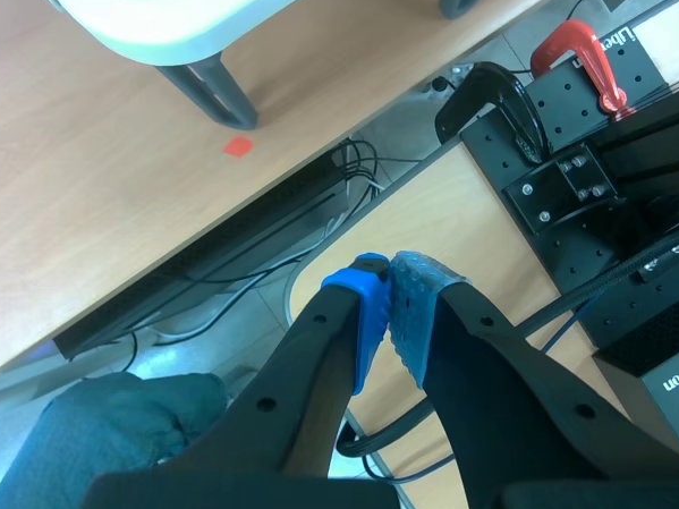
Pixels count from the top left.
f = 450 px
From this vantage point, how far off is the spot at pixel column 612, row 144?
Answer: 34.1 cm
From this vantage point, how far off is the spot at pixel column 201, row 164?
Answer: 45.5 cm
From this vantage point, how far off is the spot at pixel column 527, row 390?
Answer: 7.1 cm
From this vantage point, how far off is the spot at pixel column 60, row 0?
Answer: 22.3 cm
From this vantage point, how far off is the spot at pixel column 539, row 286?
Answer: 43.3 cm
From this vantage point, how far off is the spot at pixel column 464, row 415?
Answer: 9.4 cm
